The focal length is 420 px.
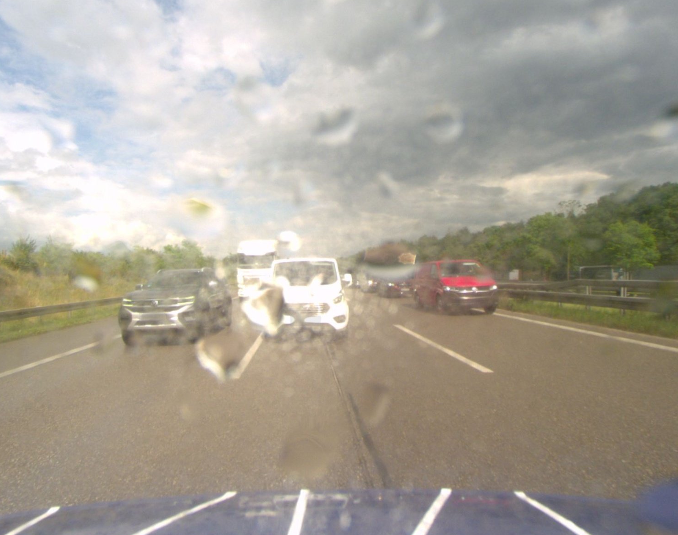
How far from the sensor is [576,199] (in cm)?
6558

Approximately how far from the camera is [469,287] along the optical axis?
47.0ft

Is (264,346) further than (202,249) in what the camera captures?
No

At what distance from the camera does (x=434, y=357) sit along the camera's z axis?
26.7ft

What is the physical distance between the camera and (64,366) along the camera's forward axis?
25.6 feet

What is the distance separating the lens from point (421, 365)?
7.58 m

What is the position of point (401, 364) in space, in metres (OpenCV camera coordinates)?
(1.09, 1.77, 7.64)

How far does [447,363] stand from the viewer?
7.64m

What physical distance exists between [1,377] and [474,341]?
9591 mm

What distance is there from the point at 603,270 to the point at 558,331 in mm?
82601

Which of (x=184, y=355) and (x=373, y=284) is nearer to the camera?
(x=184, y=355)

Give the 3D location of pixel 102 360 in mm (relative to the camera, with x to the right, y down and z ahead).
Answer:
(-5073, 1994, 8468)

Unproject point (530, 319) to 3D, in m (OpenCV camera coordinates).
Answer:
(6.03, 1.68, 13.83)

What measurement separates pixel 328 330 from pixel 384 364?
83.3 inches

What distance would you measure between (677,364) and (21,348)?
14109 mm

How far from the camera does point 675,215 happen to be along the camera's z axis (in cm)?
7355

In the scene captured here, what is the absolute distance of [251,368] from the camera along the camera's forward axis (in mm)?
7324

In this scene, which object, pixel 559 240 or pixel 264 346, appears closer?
pixel 264 346

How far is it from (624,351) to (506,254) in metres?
78.0

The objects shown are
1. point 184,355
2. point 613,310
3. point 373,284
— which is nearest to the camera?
point 184,355

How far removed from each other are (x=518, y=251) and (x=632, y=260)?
90.8 ft

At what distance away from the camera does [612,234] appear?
54414mm

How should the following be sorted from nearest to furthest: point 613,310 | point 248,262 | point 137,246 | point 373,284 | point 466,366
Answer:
point 466,366, point 613,310, point 248,262, point 373,284, point 137,246
